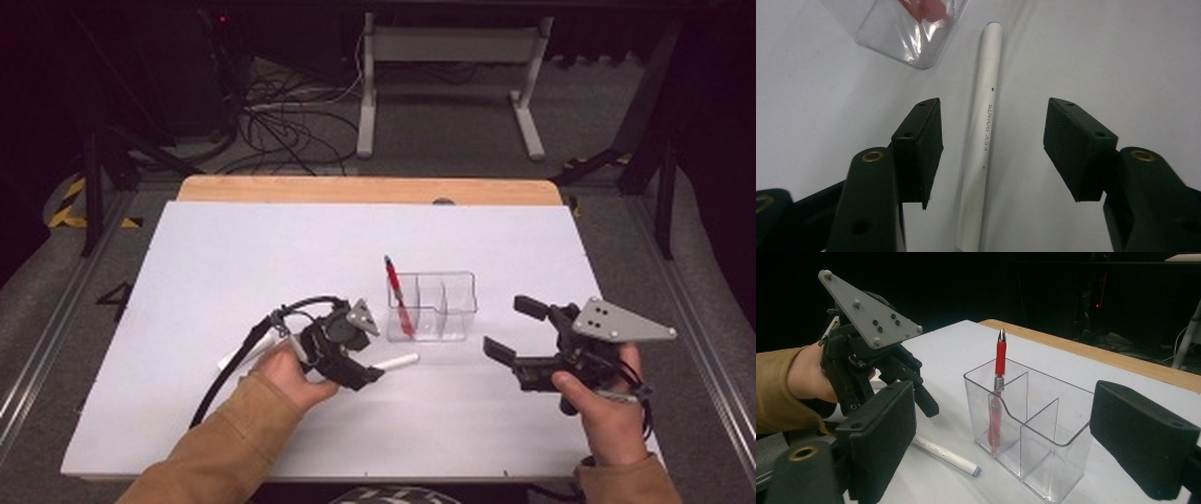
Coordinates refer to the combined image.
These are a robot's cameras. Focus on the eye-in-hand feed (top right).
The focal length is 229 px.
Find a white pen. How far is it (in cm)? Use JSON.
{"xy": [982, 142], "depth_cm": 13.3}
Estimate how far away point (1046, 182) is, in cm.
14.2
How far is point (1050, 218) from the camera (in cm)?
13.8
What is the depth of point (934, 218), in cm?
13.6
